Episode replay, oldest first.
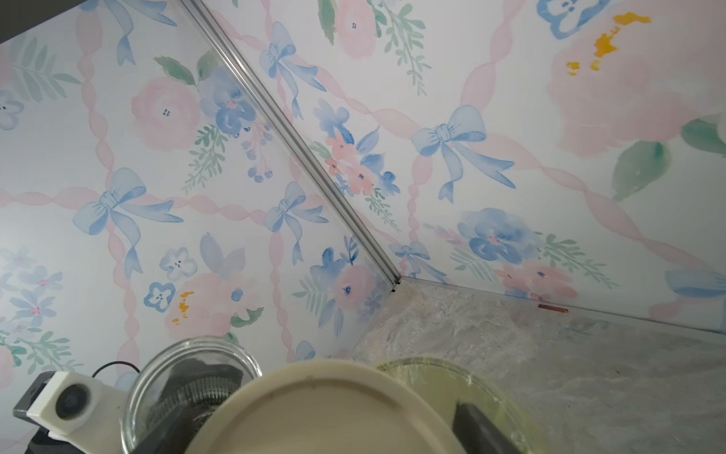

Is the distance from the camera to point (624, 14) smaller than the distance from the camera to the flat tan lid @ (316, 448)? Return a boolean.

False

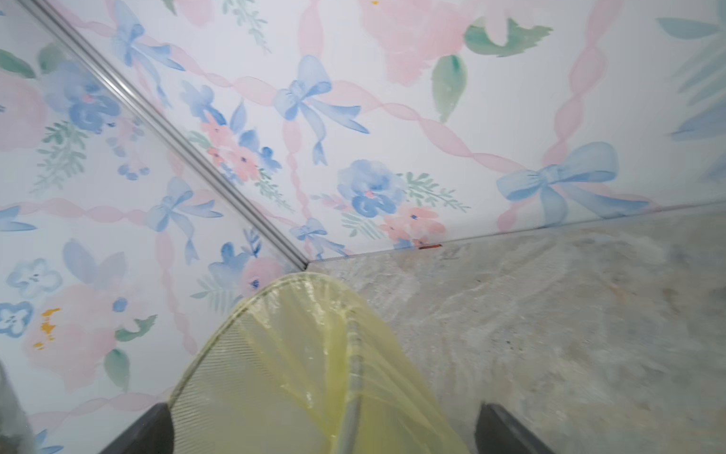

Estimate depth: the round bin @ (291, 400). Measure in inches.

Maybe 14.4 inches.

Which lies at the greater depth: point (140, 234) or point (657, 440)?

Point (140, 234), it's more distant.

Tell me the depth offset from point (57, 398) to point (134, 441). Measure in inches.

Something like -18.4 inches.

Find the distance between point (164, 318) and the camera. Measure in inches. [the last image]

27.5 inches.

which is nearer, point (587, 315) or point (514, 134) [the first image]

Point (514, 134), it seems.

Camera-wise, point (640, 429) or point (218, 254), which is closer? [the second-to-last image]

Closer: point (640, 429)

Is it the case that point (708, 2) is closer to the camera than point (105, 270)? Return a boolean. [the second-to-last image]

True

